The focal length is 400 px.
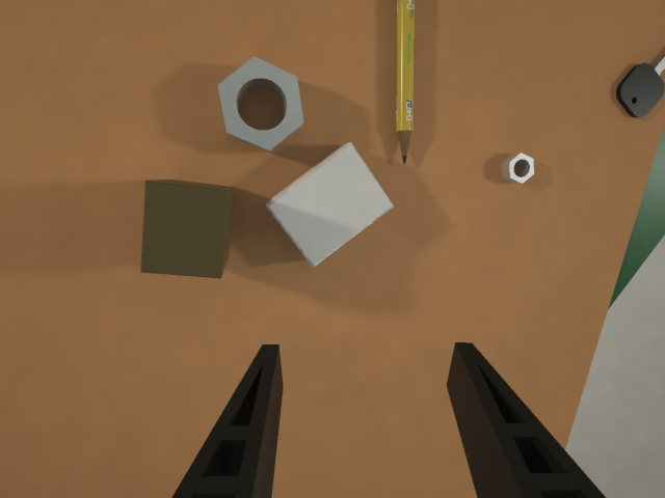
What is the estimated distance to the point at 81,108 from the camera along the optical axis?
0.657 feet

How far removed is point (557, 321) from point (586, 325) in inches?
0.95

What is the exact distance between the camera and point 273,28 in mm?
210

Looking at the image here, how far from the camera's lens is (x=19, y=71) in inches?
7.59

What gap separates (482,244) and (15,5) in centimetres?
27.7

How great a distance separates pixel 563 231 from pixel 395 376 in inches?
5.76

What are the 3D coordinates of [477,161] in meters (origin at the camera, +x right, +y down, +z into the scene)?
(0.089, -0.054, 0.244)

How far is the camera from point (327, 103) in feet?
0.728

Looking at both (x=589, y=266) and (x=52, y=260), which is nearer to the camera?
(x=52, y=260)

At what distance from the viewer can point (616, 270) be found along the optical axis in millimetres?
278

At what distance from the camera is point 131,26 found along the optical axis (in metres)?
0.198

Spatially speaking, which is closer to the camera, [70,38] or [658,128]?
[70,38]

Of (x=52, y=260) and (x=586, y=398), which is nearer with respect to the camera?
(x=52, y=260)

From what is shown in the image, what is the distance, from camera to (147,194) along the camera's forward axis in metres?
0.165

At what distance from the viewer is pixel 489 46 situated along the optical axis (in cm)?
23.3

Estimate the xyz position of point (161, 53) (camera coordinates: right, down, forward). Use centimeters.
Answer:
(-8.7, -9.9, 20.2)

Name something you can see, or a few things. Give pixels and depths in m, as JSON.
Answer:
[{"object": "block", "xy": [329, 203], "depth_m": 0.210}, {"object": "nut", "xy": [269, 81], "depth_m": 0.198}, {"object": "pen", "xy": [404, 73], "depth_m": 0.218}, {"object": "key", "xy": [641, 88], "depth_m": 0.252}]

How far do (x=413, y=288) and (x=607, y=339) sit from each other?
1.421 metres
